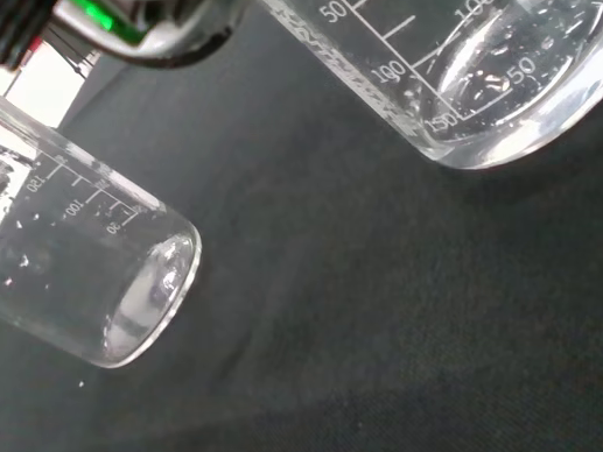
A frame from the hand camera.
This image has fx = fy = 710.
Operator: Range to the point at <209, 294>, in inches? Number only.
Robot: 9.6
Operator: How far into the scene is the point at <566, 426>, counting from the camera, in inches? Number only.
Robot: 4.5
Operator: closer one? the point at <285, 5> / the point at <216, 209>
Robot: point at <285, 5>
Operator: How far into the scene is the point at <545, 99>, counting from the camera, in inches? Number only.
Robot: 5.7
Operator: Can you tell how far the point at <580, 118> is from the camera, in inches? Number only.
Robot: 5.9
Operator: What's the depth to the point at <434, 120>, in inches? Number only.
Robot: 6.1
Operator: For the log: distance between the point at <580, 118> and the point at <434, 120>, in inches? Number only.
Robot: 1.2
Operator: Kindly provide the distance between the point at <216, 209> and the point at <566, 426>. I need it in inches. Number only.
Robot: 7.3
